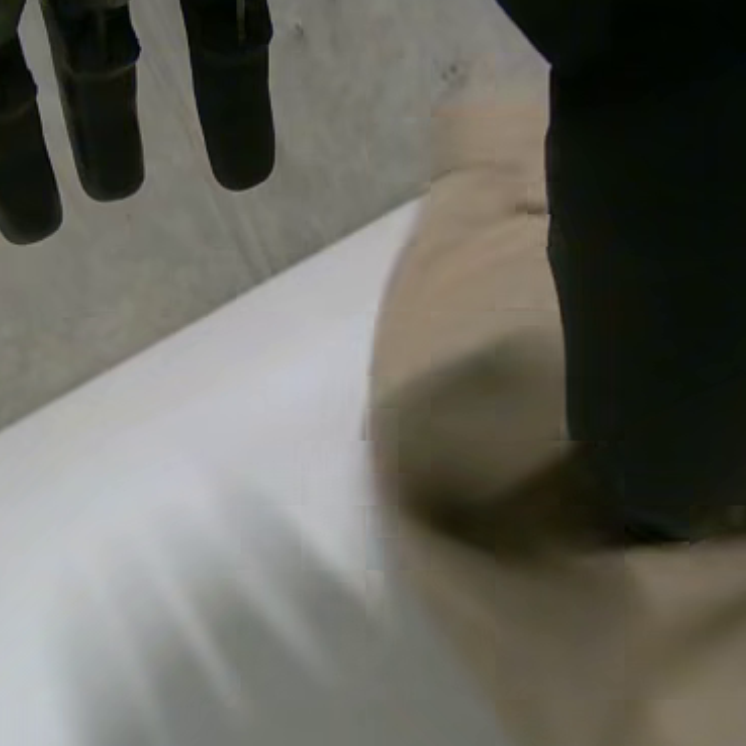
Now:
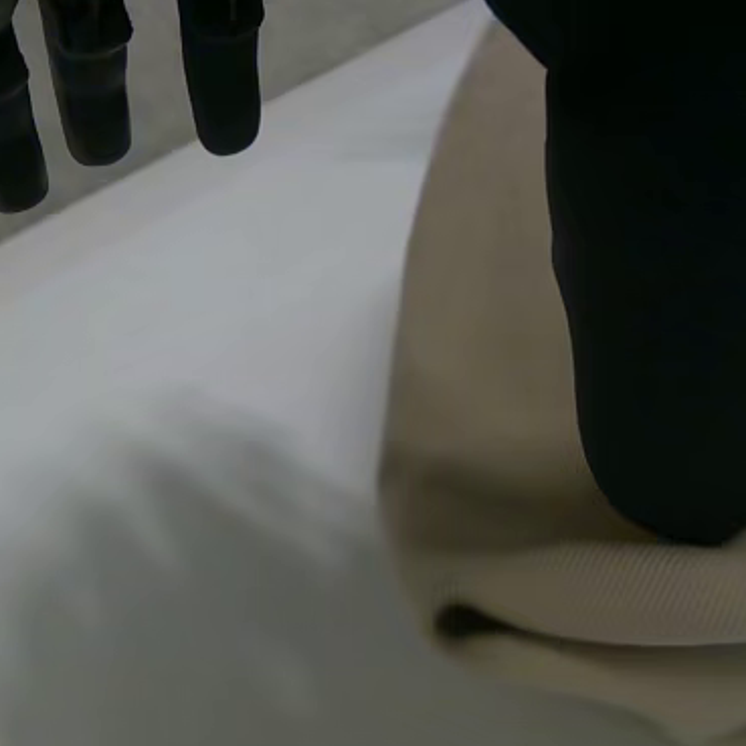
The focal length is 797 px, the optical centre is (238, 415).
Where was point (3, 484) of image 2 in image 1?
[294, 527]
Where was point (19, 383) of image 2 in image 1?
[298, 425]
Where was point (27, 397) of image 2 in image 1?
[308, 439]
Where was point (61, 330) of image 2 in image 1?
[335, 372]
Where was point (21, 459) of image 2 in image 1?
[310, 504]
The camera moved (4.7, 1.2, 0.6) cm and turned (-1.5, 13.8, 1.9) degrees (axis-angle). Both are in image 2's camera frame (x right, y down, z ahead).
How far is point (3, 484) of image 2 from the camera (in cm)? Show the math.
Same point in image 1: (294, 527)
Lens distortion: small
Corrected for the turn = (294, 527) rotated by (1.5, -13.8, -1.9) degrees = (104, 508)
Parallax in x = 104 - 3 = 101 px
Pixels from centre = 104 - 238 = -134 px
Depth = (focal length * move right - pixels from centre * move ahead) / parallax = (797 * 4.7 - (-134) * 0.6) / 101 = (3745.9 - (-80.4)) / 101 = 3826.3 / 101 = 37.9 cm
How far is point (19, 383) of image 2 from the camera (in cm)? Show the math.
Same point in image 1: (298, 425)
Lens distortion: small
Corrected for the turn = (298, 425) rotated by (1.5, -13.8, -1.9) degrees = (105, 405)
Parallax in x = 105 - 19 = 86 px
Pixels from centre = 105 - 238 = -133 px
Depth = (focal length * move right - pixels from centre * move ahead) / parallax = (797 * 4.7 - (-133) * 0.6) / 86 = (3745.9 - (-79.8)) / 86 = 3825.7 / 86 = 44.5 cm
